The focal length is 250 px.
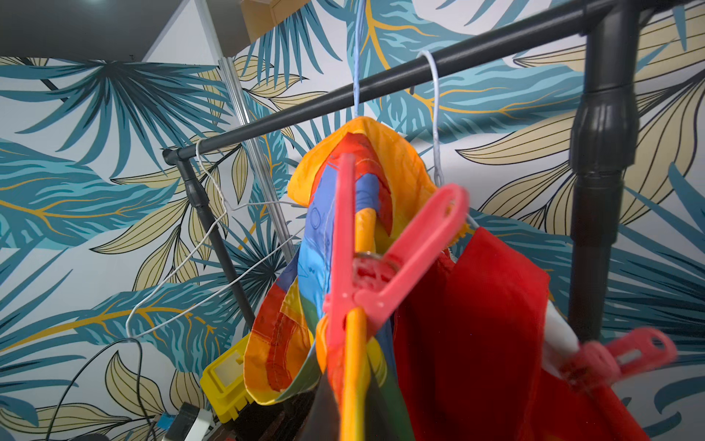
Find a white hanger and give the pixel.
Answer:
(436,114)

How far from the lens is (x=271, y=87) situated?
730 millimetres

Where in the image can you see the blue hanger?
[356,76]

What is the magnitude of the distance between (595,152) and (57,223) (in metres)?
0.846

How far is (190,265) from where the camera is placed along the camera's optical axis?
2.343ft

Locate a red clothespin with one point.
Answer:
(626, 355)

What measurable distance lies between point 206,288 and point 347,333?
2.667 ft

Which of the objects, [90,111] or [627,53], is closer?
[627,53]

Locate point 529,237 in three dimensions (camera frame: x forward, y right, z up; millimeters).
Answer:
(487, 362, -38)

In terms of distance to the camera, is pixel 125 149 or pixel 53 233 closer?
pixel 53 233

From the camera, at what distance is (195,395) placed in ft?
2.400

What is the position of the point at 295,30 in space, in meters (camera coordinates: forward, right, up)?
(0.617, -0.126, 0.434)

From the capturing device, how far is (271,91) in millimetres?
735

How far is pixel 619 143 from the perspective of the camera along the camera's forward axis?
0.157 meters

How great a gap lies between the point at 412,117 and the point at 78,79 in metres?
0.727

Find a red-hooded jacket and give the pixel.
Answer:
(488,305)

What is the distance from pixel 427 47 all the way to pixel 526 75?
17.9cm

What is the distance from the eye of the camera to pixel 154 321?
25.55 inches

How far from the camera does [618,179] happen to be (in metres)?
0.167

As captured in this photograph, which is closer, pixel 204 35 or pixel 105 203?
pixel 105 203

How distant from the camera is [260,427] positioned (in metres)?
0.662
